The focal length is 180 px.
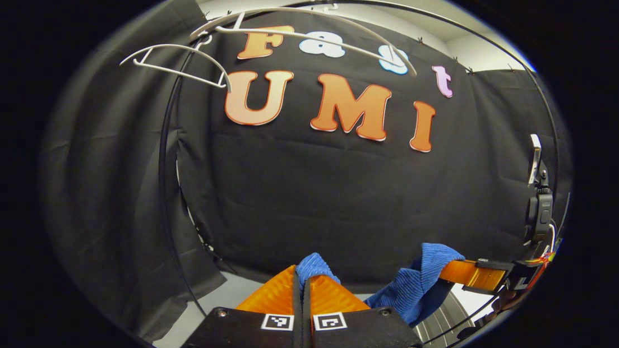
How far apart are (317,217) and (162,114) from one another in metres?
0.975

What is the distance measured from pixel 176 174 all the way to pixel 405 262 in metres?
1.508

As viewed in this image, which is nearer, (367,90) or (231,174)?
(367,90)

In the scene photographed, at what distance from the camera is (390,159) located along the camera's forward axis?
2.576ft

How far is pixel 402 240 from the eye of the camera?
89.3 cm

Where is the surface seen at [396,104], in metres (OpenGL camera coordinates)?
(0.412, 0.375, -0.715)

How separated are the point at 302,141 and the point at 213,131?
17.93 inches

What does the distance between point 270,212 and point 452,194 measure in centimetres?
105.7

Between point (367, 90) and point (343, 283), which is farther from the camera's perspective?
point (343, 283)

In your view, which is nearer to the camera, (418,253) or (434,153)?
(434,153)

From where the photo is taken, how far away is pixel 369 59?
66.1 cm

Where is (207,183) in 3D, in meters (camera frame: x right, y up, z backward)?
(-0.544, -0.052, -0.843)

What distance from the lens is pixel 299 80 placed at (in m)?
0.706

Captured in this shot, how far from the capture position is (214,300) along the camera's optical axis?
649mm

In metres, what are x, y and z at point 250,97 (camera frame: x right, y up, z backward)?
(-0.268, 0.407, -0.735)

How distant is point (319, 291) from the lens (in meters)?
0.098

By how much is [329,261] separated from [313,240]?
0.696 feet

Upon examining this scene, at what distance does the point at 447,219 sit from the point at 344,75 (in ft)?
3.626

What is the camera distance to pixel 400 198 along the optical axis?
2.722 ft

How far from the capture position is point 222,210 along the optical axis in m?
0.881

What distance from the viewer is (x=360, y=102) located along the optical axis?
721mm
